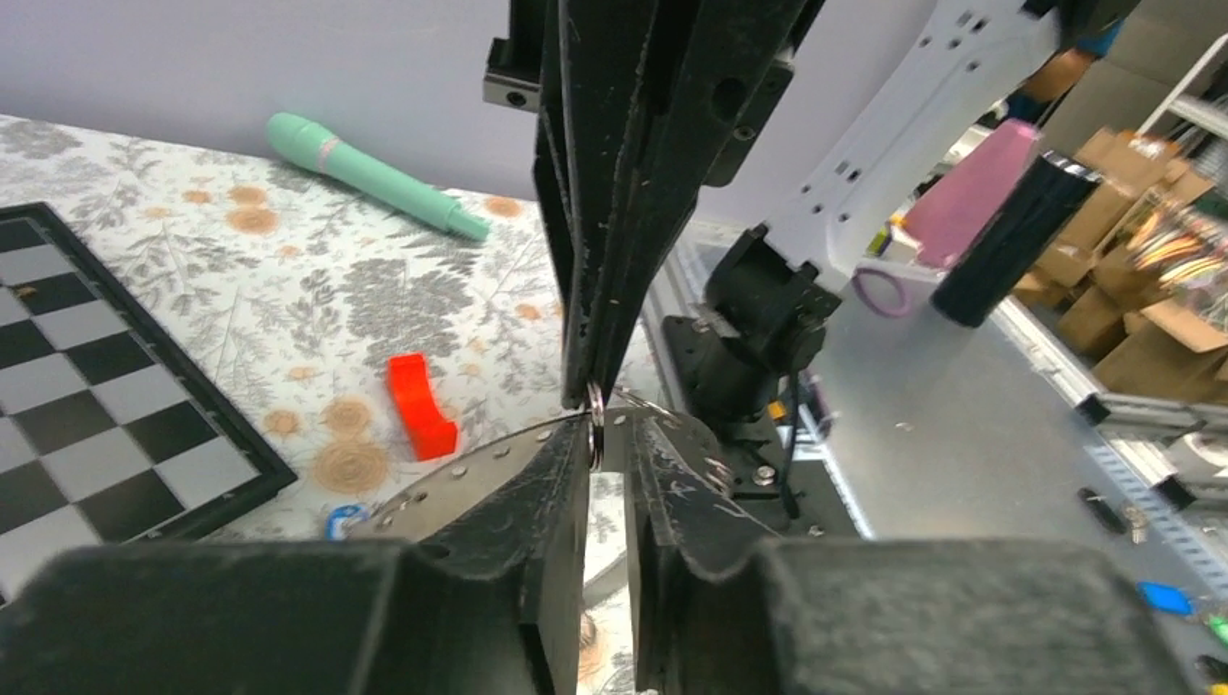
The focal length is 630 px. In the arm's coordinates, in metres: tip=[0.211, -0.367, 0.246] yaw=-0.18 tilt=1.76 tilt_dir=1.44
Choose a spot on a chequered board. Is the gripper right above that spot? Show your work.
Chequered board: pixel (138, 459)
Spot straight below the gripper: (607, 432)
Offset right in the image ≈ -0.209 m
Offset up in the image ≈ 0.116 m (measured parallel to the ground, though from here the point appears below the landing spot)
Image right, in the arm's axes = (cos(yaw), sin(yaw)) = (cos(-0.18), sin(-0.18)) = (0.984, -0.179)
Image up, in the arm's axes = (-sin(yaw), cos(yaw)) = (0.179, 0.984)
Move = offset right · image right + offset up · image up = -0.209 · (0.984, -0.179) + 0.116 · (0.179, 0.984) = (-0.185, 0.152) m
New position = tip + move = (0.211, -0.367) + (-0.185, 0.152) = (0.026, -0.215) m
Distance to move = √((-0.185)² + 0.152²) = 0.239 m
Lined up (within 0.02 m)? 0.239 ≥ 0.02, so no
